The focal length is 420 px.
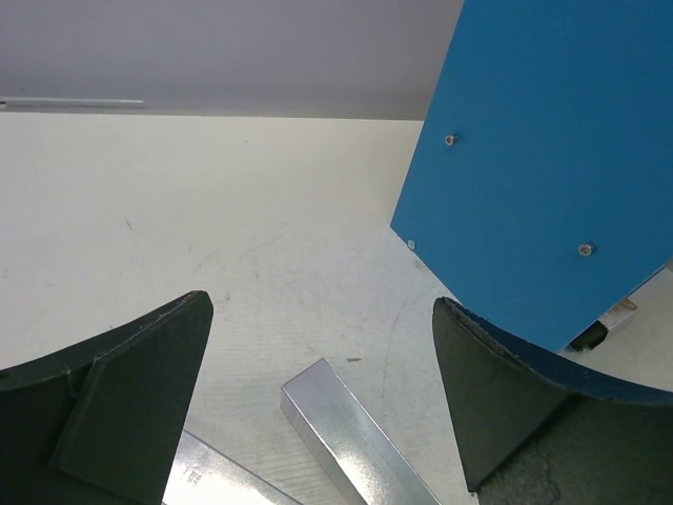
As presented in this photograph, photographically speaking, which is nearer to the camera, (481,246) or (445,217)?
(481,246)

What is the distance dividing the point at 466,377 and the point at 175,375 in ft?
0.271

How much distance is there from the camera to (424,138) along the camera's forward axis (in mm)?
356

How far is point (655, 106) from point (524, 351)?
0.195 meters

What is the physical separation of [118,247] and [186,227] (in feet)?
0.213

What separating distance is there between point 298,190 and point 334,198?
42mm

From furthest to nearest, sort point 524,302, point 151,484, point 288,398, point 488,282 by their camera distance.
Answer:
point 488,282
point 524,302
point 288,398
point 151,484

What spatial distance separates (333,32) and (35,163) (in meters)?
0.385

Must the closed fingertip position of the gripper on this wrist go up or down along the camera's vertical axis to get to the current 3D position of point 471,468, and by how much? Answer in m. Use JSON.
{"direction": "down", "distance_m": 0.039}

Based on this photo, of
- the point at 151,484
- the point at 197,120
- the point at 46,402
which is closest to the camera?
the point at 46,402

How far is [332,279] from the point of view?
15.56 inches

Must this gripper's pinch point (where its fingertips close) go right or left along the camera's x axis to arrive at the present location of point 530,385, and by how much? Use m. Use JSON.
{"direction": "right", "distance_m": 0.042}

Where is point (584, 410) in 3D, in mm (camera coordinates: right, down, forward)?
(37, 23, 61)

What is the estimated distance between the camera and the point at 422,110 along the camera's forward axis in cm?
64.6

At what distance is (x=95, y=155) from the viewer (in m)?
0.463

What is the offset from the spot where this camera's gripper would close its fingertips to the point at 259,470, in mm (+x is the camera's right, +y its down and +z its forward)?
(-47, 131, 135)

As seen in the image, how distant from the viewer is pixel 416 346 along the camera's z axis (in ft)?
1.185

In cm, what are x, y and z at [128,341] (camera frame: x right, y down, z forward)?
(-4.8, 2.0, 9.6)

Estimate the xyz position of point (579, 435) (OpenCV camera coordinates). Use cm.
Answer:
(3.7, 2.7, 6.1)

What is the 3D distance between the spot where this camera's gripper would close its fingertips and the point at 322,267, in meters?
0.254

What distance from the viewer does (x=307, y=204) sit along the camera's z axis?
454mm

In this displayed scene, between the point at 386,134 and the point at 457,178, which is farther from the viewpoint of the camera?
the point at 386,134

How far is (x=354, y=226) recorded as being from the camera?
442 millimetres

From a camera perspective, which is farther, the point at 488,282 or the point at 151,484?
the point at 488,282

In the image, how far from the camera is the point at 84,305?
0.346 m

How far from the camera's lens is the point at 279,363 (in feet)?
1.103

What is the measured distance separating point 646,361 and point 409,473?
277mm
